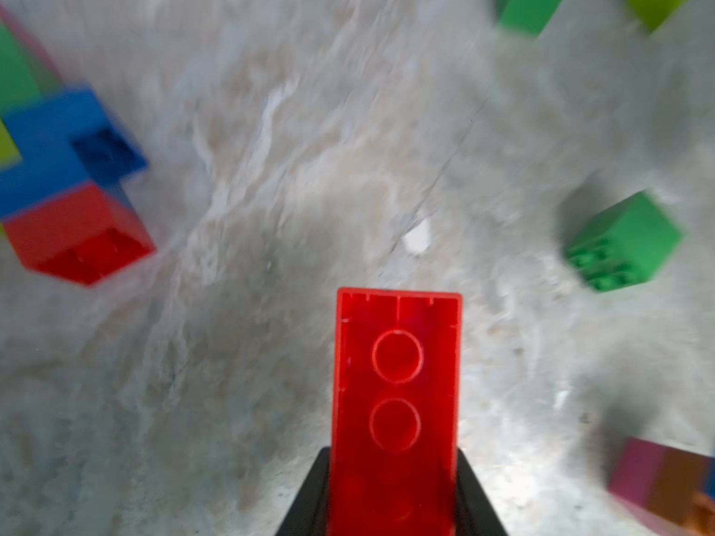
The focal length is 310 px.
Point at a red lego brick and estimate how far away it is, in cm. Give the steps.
Pixel: (396, 364)
Edges: (333, 419), (456, 423)
Size in pixels = √((456 − 333)² + (423 − 419)²) = 123 px
Real size ≈ 3.1 cm
Distance from the camera = focal length × real size ÷ size in pixels = 310 × 3.1 ÷ 123 = 7.8 cm
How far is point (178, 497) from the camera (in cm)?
13.1
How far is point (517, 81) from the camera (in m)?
0.208
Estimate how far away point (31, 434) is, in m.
0.126
